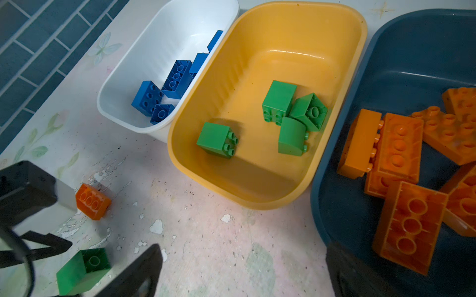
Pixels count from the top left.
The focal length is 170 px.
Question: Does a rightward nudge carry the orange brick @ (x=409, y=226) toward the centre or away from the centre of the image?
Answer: away from the centre

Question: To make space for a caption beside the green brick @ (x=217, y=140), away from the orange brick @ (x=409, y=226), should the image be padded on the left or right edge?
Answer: left

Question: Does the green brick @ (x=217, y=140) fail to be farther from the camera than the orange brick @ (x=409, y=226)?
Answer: no

